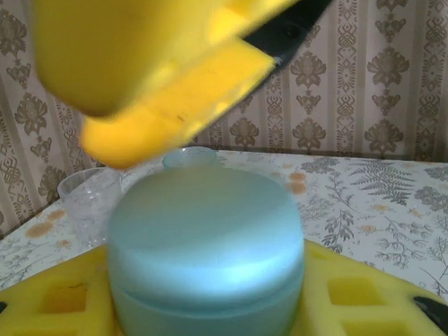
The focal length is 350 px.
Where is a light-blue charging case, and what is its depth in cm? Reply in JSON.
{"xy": [206, 239], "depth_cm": 5.9}
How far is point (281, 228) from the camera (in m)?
0.064
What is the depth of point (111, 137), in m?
0.095
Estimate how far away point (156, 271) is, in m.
0.056
